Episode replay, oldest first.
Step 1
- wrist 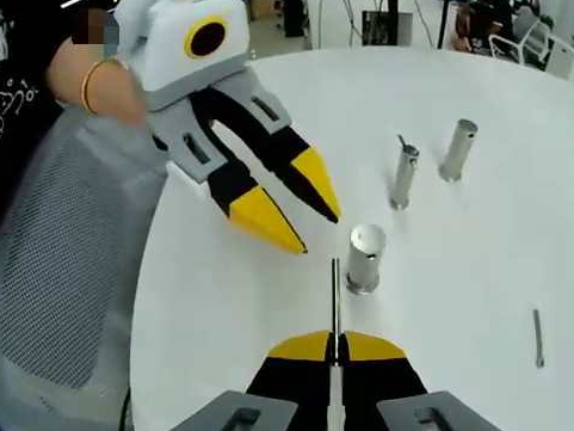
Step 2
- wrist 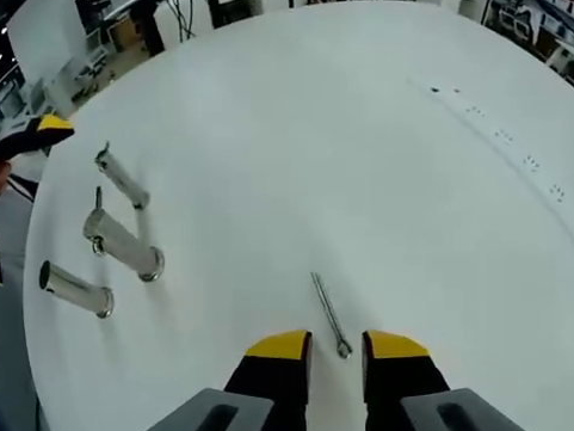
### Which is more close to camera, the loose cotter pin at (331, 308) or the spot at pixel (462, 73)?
loose cotter pin at (331, 308)

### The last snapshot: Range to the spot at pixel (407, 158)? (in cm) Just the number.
18.6

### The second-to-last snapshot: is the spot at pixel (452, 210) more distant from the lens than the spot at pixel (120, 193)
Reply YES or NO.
NO

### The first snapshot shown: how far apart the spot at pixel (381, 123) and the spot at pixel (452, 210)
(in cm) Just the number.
14.6

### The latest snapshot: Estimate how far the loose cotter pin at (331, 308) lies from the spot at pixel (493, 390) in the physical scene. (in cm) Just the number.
12.3

